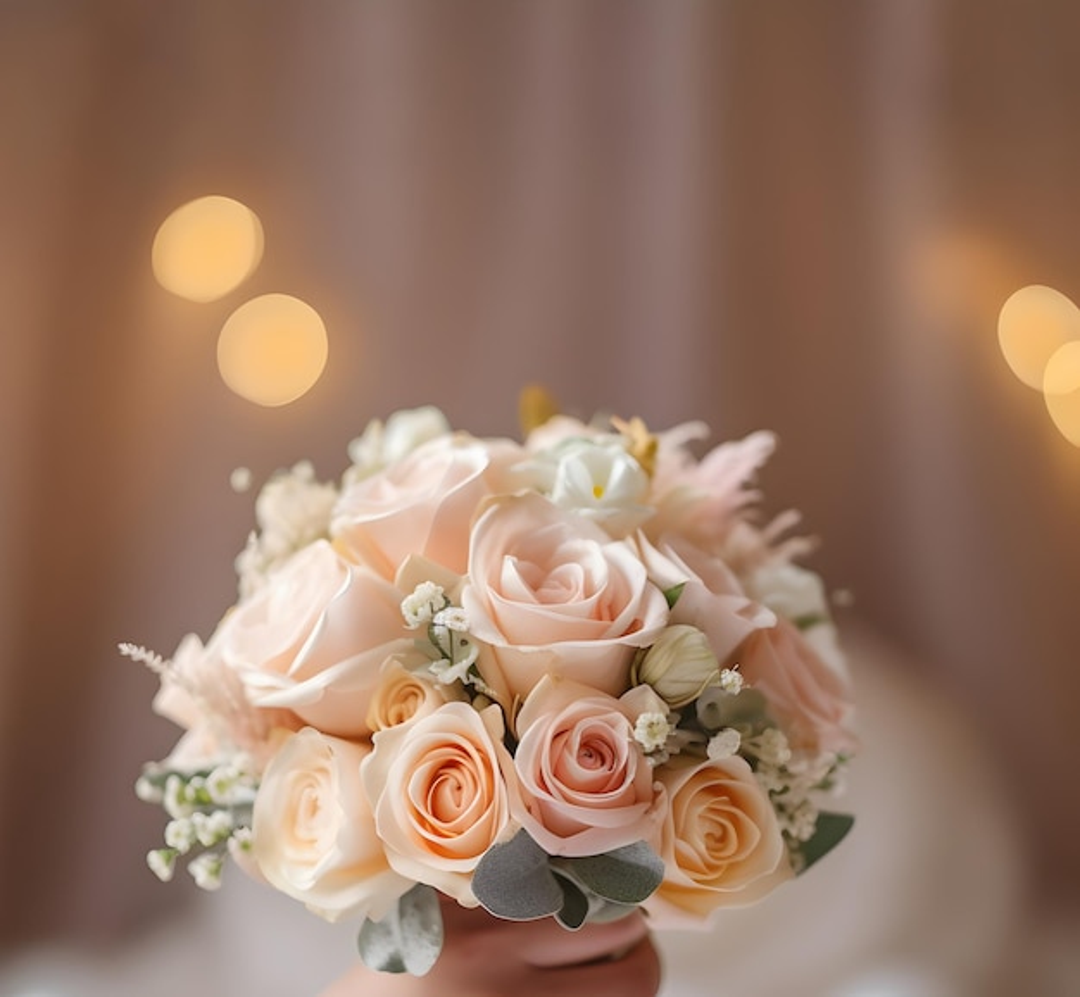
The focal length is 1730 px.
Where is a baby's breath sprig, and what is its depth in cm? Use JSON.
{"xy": [199, 818], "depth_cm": 59.8}
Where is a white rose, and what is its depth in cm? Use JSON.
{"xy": [323, 830], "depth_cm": 57.2}
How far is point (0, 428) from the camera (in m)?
0.88
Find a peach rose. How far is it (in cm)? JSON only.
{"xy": [556, 599], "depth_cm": 56.5}
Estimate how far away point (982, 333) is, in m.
0.89
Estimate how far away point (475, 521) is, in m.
0.59
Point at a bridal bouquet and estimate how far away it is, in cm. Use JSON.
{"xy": [509, 689], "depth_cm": 57.3}
